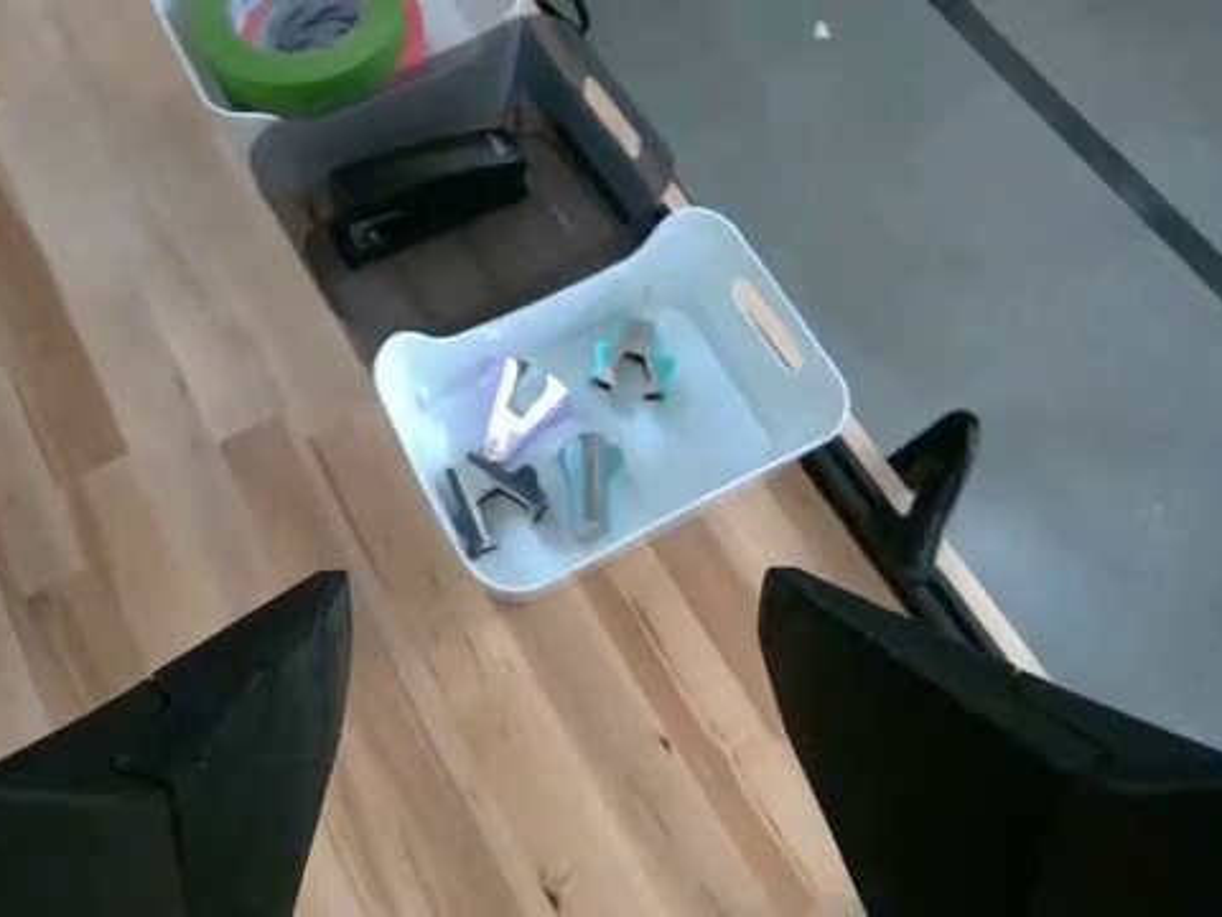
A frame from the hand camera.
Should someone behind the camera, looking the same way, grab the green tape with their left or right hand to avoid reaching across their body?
left
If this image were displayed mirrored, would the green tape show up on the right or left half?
right
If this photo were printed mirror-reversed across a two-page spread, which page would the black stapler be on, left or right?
right
